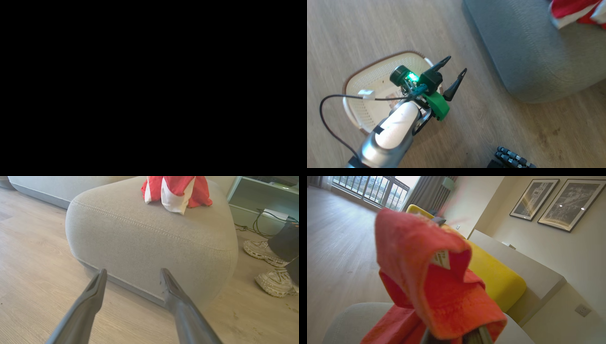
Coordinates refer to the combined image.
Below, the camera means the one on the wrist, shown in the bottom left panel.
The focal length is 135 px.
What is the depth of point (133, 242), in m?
0.391
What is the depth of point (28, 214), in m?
1.000
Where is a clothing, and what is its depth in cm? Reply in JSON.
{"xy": [179, 186], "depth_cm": 31.4}
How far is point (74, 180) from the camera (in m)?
0.878
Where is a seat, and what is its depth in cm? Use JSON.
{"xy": [140, 235], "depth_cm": 37.5}
